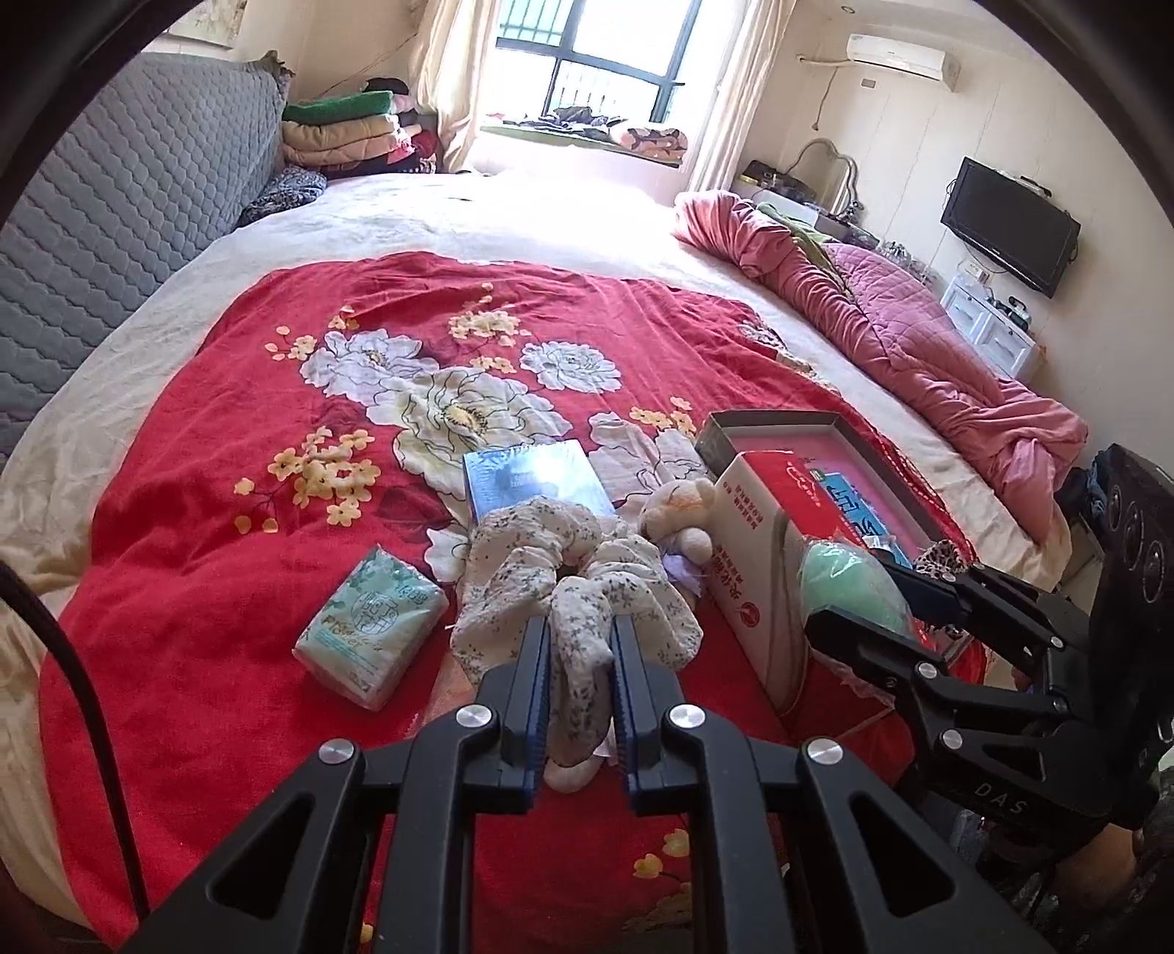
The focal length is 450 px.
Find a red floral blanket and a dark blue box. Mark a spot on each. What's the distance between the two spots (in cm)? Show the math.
Red floral blanket: pixel (220, 455), depth ≈ 26.2 cm
Dark blue box: pixel (536, 477), depth ≈ 25.3 cm
Gap in the image plane ≈ 25.4 cm
Depth gap = 26.2 − 25.3 = 0.9 cm
Straight-line distance = √(gap in the image plane² + depth gap²) = √(25.4² + 0.9²) = 25.4 cm
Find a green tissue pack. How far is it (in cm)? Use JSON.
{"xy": [370, 623], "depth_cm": 20.6}
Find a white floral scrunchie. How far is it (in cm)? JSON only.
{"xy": [579, 586], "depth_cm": 12.1}
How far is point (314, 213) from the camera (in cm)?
76.6
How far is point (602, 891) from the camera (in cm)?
16.3
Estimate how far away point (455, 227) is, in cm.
77.2
